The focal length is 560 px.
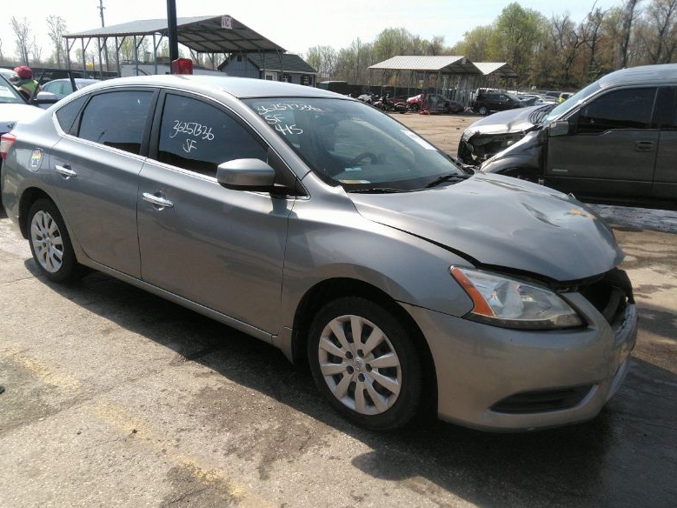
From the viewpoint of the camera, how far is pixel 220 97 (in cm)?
341

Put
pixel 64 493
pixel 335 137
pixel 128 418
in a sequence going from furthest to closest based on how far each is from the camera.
pixel 335 137, pixel 128 418, pixel 64 493

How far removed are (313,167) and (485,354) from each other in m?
1.36

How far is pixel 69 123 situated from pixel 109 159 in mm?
827

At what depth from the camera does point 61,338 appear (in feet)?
12.2

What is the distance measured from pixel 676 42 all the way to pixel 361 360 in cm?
7232

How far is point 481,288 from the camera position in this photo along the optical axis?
2.39 meters

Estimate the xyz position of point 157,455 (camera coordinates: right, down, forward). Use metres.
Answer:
(-0.85, 0.95, 2.60)

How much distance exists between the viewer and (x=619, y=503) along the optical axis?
95.3 inches

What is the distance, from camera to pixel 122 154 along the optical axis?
3.82 metres

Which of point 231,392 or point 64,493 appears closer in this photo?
point 64,493

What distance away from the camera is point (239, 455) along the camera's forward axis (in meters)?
2.62

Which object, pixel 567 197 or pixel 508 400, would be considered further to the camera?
pixel 567 197

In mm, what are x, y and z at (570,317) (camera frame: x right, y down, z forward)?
(1002, 276, 2421)

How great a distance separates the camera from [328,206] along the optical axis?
9.33ft

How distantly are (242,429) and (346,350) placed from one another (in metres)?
0.67

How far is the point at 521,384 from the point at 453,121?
108 feet

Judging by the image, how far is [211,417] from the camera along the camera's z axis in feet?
9.56

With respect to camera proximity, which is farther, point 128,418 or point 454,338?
point 128,418

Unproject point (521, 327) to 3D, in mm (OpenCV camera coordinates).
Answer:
(769, 310, 2359)

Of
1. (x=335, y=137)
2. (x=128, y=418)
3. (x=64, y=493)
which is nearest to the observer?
(x=64, y=493)

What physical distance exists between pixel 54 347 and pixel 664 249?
20.4ft

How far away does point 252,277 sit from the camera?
307cm
